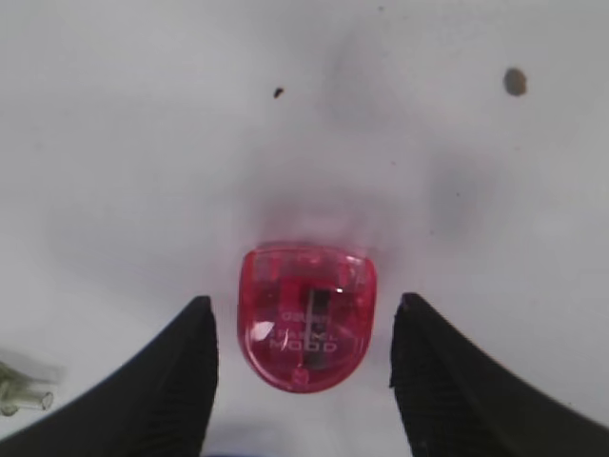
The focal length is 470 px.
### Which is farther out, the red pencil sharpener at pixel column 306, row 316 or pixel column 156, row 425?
The red pencil sharpener at pixel column 306, row 316

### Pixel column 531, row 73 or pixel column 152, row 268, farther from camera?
Pixel column 152, row 268

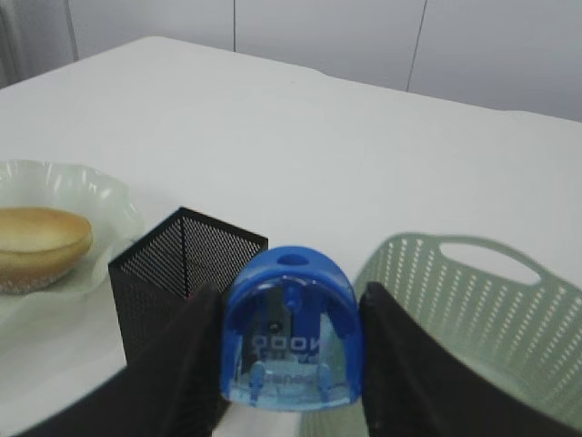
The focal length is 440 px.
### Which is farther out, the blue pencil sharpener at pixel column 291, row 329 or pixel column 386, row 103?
Pixel column 386, row 103

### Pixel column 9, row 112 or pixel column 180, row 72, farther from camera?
Pixel column 180, row 72

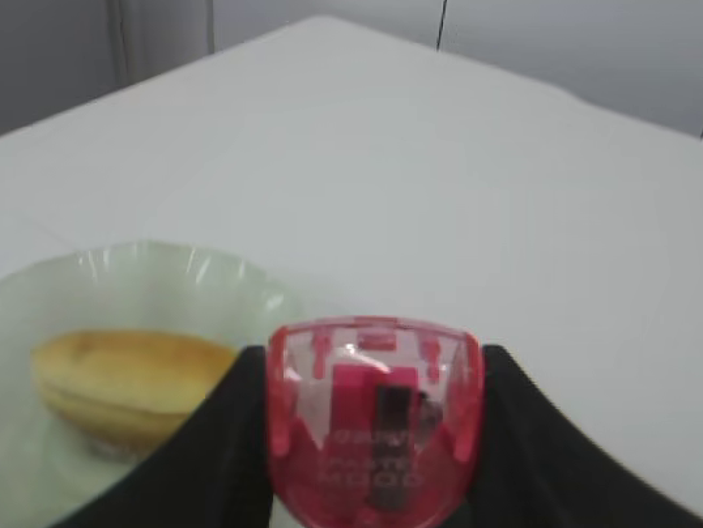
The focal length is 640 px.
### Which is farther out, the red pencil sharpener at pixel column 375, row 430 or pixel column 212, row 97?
Pixel column 212, row 97

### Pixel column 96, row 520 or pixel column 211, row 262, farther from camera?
Pixel column 211, row 262

